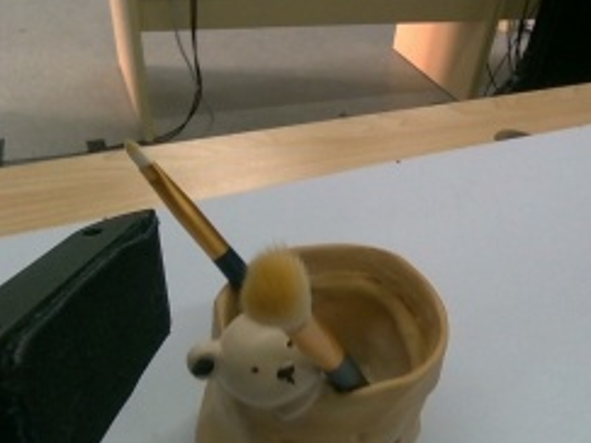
The tan pouch-shaped brush pot at (x=327, y=397) sits 15.0 cm from the camera.
The actual distance between the spot at (x=375, y=154) and the tan pouch-shaped brush pot at (x=327, y=397) is close to 30.4 cm.
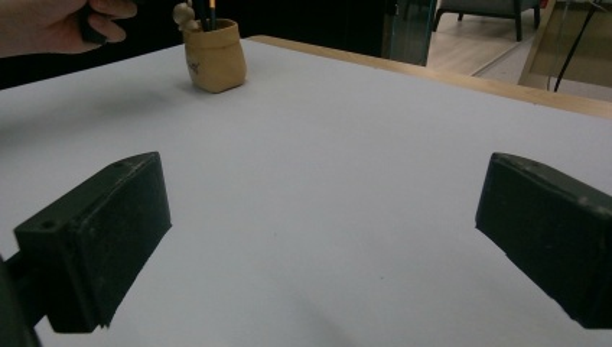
The spot at (x=439, y=256) sits 18.7 cm from the camera.
The actual distance between the spot at (x=433, y=308) and the pot at (x=215, y=55) is close to 35.7 cm.
